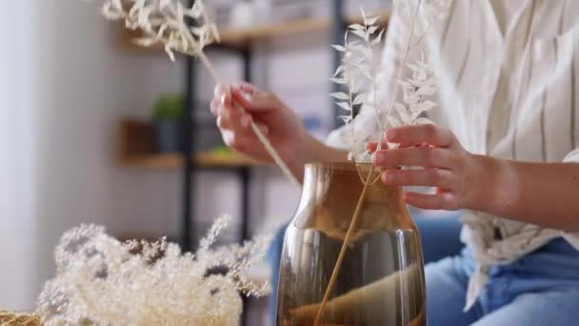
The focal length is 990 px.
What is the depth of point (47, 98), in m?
3.378
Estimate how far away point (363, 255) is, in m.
1.062
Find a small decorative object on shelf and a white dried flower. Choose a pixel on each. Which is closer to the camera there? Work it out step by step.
Small decorative object on shelf: pixel (169, 123), depth ≈ 360.4 cm
White dried flower: pixel (359, 74), depth ≈ 115.8 cm
Comparison: 115.8 < 360.4
Answer: white dried flower
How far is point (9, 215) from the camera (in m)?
3.246
